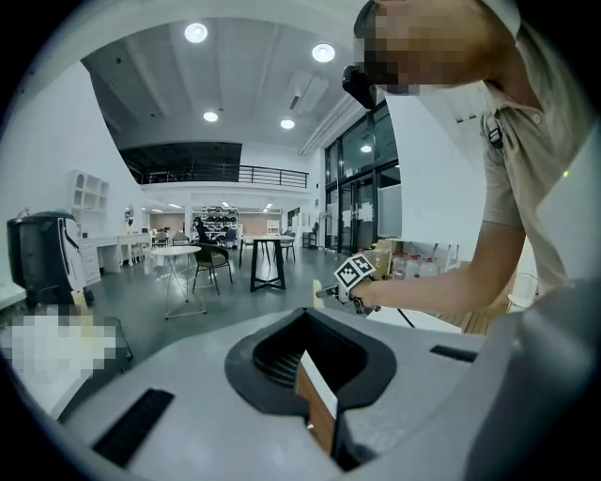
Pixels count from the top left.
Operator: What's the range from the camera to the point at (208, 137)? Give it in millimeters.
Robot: Roughly 4807 millimeters
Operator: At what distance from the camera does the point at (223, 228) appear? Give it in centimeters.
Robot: Roughly 573.1 centimeters
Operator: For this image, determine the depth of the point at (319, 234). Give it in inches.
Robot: Roughly 238.3 inches
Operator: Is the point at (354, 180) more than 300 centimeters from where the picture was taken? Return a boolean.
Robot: True
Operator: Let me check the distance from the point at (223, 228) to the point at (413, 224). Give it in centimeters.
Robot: Roughly 657.8 centimeters
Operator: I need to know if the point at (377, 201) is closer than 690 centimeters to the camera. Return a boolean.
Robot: True
